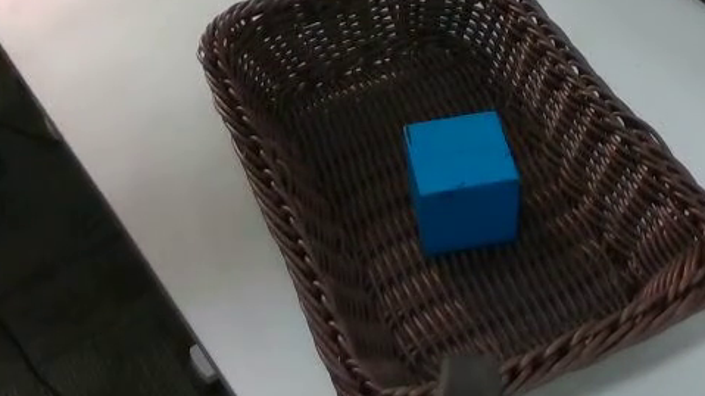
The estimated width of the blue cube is 0.05 meters.
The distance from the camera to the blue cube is 0.44 meters.
